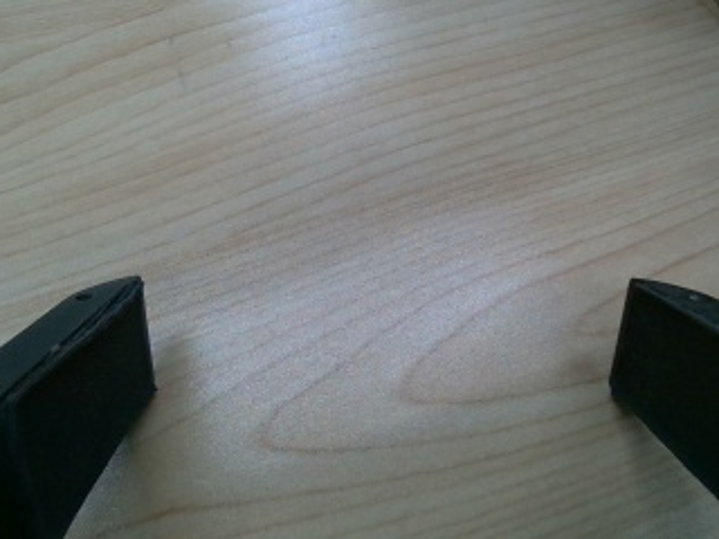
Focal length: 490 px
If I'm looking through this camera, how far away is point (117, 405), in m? 0.072 m.
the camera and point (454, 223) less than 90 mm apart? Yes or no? No.
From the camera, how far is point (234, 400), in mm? 95 mm.
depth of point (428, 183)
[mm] 120 mm.
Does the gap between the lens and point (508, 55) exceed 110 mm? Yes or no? Yes.
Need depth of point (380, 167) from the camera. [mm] 121 mm.
